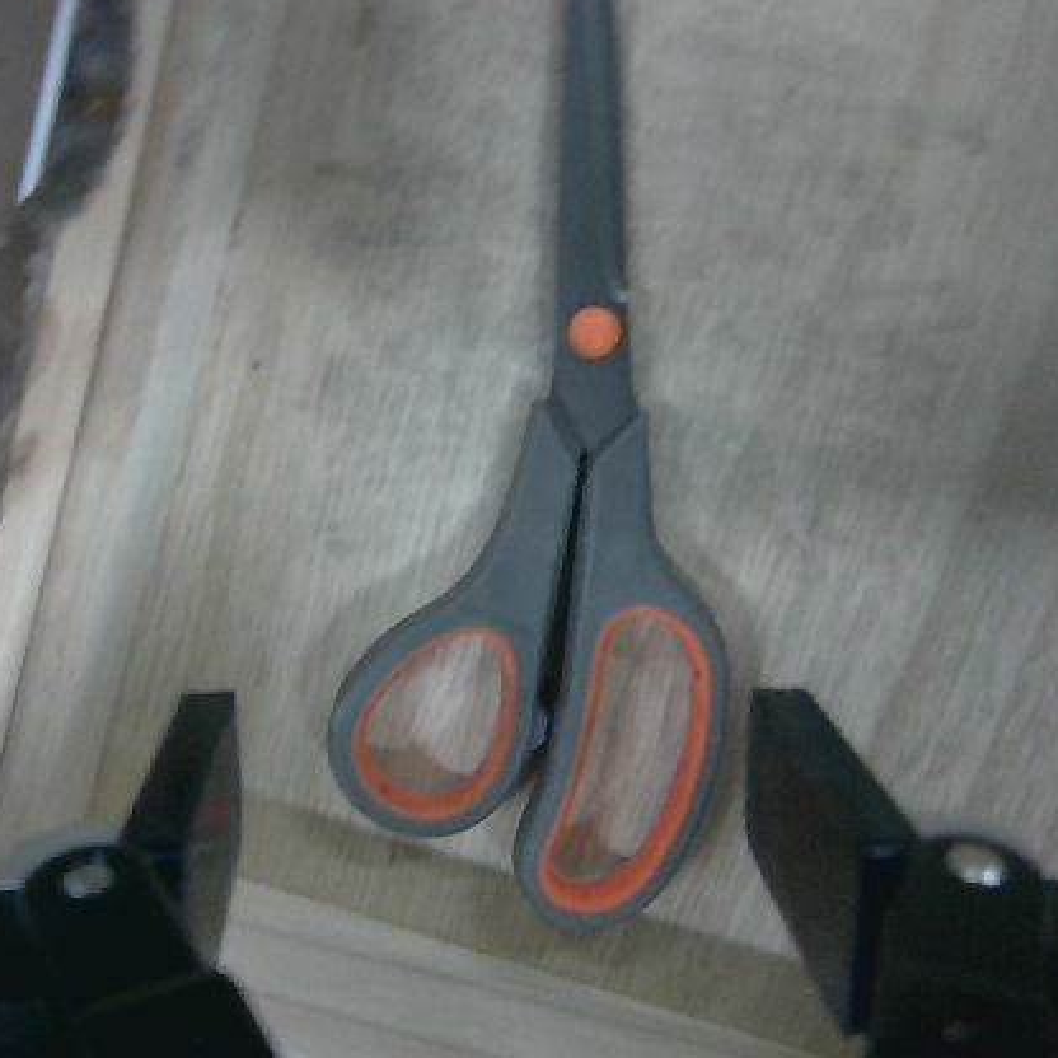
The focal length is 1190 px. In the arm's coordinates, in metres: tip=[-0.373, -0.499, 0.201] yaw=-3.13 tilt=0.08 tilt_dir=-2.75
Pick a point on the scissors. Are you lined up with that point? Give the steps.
Scissors: pixel (576, 657)
Spot straight below the gripper: (449, 561)
Gap right in the image ≈ 0.023 m
Gap up in the image ≈ -0.016 m
Image right, in the arm's axes = (cos(yaw), sin(yaw)) = (cos(-3.13), sin(-3.13)) = (-1.000, -0.012)
Image up, in the arm's axes = (-sin(yaw), cos(yaw)) = (0.012, -1.000)
Move = gap right × image right + gap up × image up = 0.023 × (-1.000, -0.012) + (-0.016) × (0.012, -1.000) = (-0.023, 0.016) m
Goal = tip + move = (-0.373, -0.499) + (-0.023, 0.016) = (-0.396, -0.483) m
Length of the move = √((-0.023)² + 0.016²) = 0.028 m
Lined up (within 0.02 m)? 0.028 ≥ 0.02, so no
